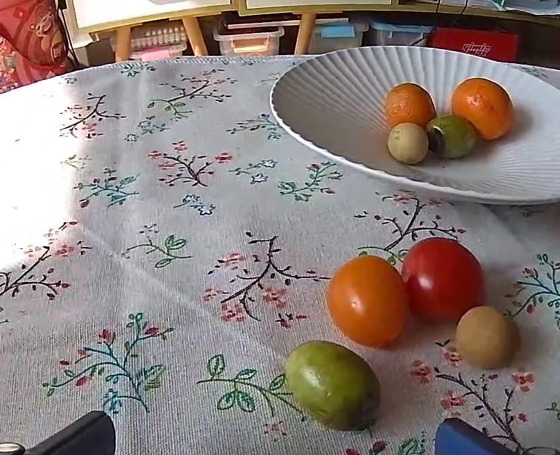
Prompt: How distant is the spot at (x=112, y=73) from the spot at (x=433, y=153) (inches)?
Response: 10.8 inches

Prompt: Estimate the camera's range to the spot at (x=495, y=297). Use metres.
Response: 0.220 metres

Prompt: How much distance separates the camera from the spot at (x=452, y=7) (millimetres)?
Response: 1204 millimetres

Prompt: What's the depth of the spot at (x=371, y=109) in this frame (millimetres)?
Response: 335 millimetres

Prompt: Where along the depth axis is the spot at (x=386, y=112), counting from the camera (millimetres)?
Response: 313 millimetres

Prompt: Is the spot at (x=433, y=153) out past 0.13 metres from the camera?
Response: yes

